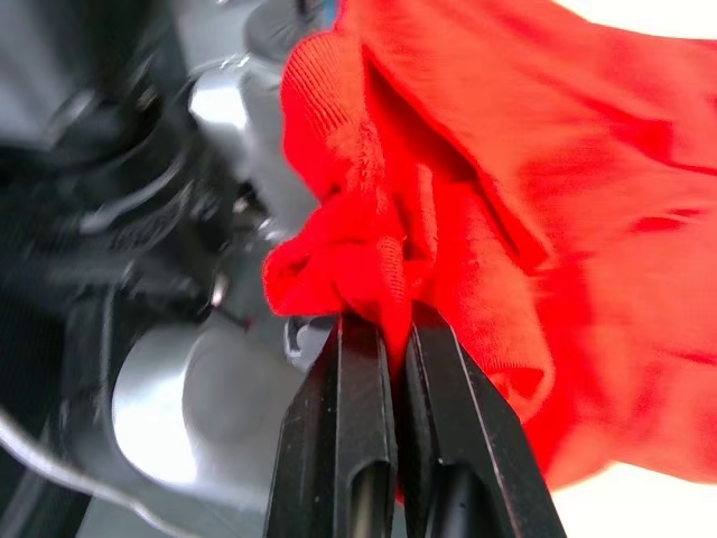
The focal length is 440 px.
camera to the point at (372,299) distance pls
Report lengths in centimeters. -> Looks like 7.7 centimeters.
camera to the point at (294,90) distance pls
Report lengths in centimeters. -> Looks like 9.3 centimeters.
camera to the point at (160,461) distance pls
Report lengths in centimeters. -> Looks like 23.7 centimeters.
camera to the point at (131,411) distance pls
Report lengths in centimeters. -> Looks like 23.6 centimeters.
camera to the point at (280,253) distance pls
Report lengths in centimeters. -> Looks like 10.0 centimeters.
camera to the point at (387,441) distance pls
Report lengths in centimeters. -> Looks like 6.0 centimeters.
